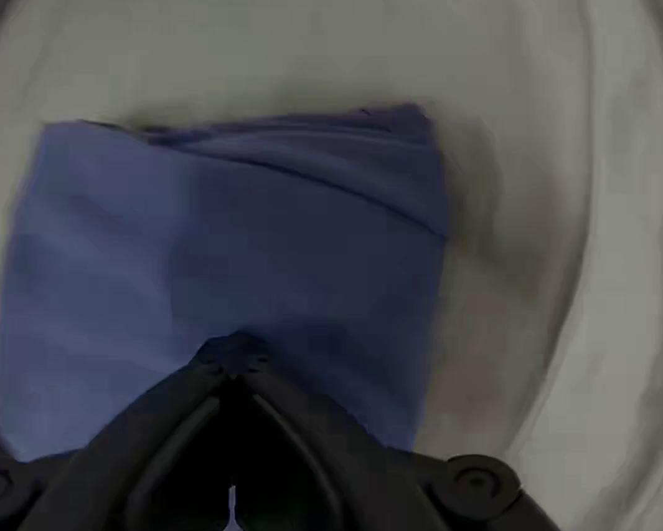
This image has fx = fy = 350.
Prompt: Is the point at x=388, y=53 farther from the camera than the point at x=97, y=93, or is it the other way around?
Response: point at x=97, y=93

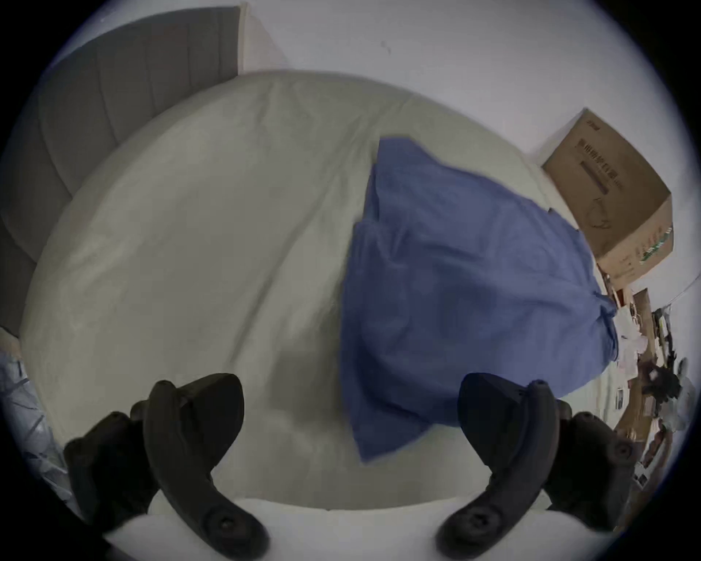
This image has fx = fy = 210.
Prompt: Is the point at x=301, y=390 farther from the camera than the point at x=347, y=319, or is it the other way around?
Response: point at x=347, y=319

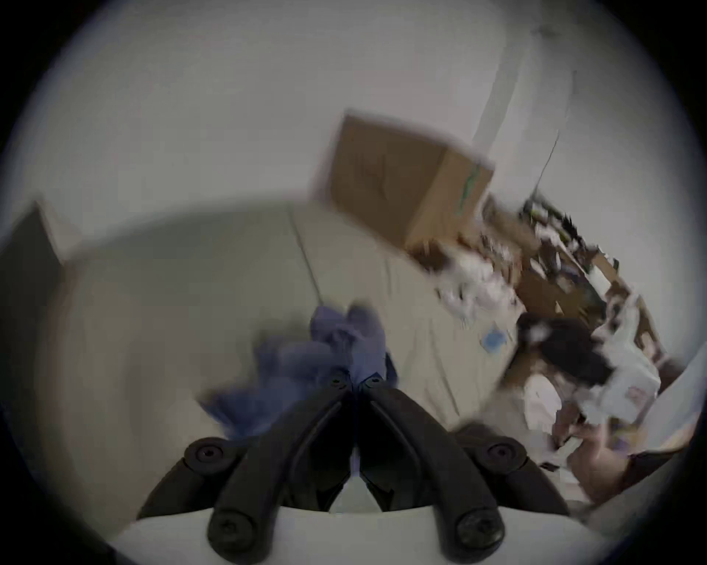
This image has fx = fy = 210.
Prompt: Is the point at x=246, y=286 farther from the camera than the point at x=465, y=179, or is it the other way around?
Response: point at x=465, y=179

